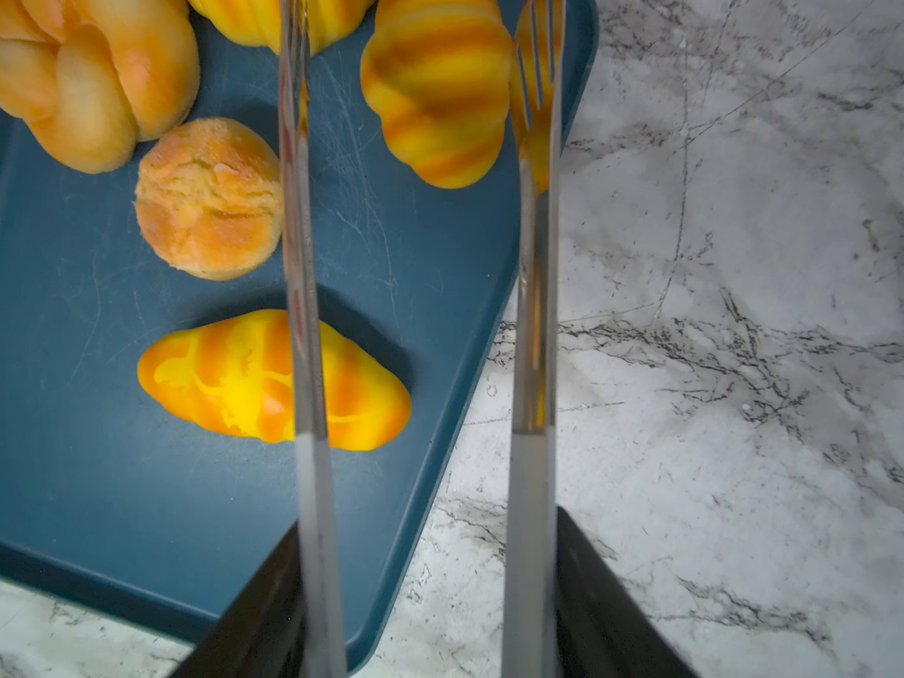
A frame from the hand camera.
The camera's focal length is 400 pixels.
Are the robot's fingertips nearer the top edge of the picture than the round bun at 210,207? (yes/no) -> no
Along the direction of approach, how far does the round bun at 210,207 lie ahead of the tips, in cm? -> 10.8
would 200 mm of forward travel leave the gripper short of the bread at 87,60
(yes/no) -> no
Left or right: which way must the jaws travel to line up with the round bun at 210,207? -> left
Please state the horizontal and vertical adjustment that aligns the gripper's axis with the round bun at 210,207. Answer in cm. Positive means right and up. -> [-9.5, 4.7]
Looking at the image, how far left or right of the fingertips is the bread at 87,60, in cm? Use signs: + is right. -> -14.5
